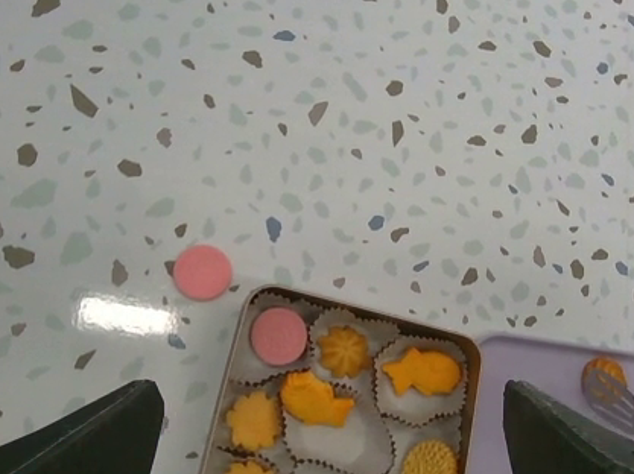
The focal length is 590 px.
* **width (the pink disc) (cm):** 4.3
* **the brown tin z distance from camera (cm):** 44.9
